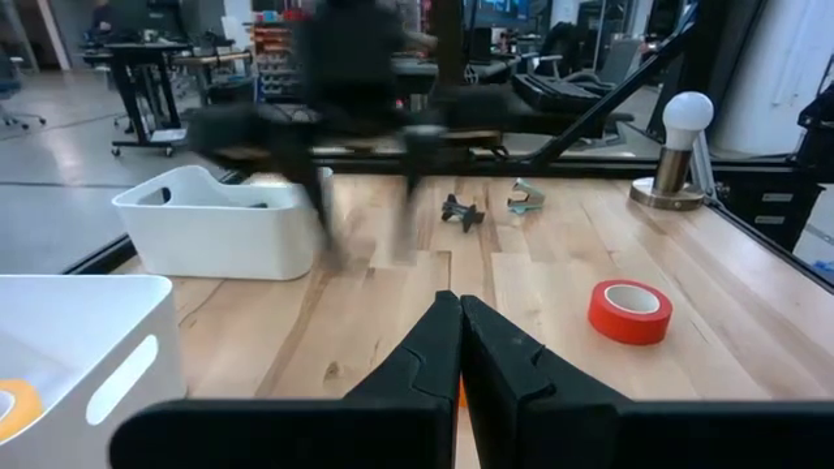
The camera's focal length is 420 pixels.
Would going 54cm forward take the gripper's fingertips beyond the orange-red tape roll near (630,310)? Yes
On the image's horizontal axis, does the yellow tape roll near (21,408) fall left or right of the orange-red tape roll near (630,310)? left
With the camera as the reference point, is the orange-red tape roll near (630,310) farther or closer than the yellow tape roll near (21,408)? farther
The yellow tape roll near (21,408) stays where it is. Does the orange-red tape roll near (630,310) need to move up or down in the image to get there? down
